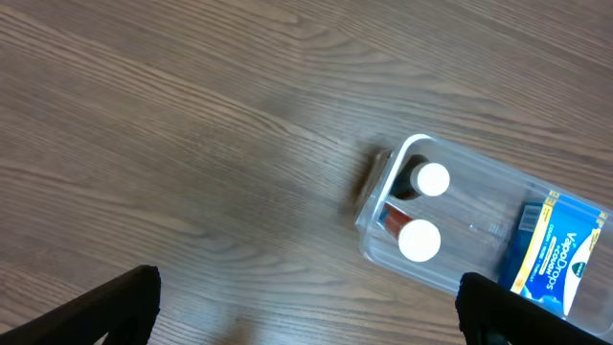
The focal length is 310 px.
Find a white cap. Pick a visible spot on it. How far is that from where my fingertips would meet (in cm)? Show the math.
Where the fingertips would meet: at (304, 283), depth ≈ 9.5 cm
White cap: at (420, 235), depth ≈ 25.1 cm
Ahead = object depth - fingertip depth = 25.1 - 9.5 = 15.6 cm
Right of the fingertips ≈ 9.2 cm
Down from the fingertips ≈ 1.6 cm
Total distance = √(ahead² + right² + down²) = √(15.6² + 9.2² + 1.6²) = 18.2 cm
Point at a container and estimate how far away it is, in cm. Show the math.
Location: (473, 212)
Edge pixels: (449, 292), (501, 164)
Apparent span = √((501 - 449)² + (292 - 164)²) = 138 px
Actual span ≈ 18.0 cm
Distance = focal length × actual span / apparent span = 310 × 18.0 / 138 = 40.4 cm
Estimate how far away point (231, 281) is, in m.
0.386
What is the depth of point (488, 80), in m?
0.394
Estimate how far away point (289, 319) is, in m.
0.392
